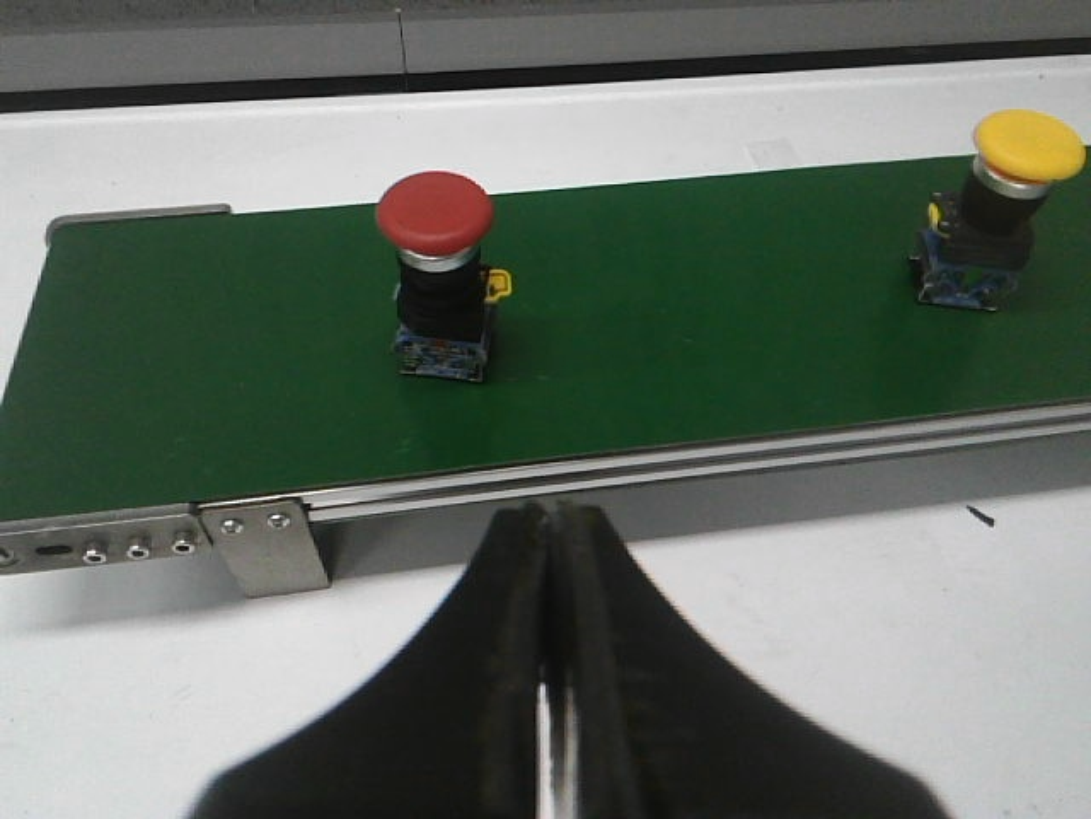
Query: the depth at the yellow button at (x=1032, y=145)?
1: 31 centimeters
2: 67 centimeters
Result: 1
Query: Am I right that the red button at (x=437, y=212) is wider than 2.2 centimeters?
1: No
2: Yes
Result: 2
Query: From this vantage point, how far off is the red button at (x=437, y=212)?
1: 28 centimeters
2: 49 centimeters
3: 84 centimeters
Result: 1
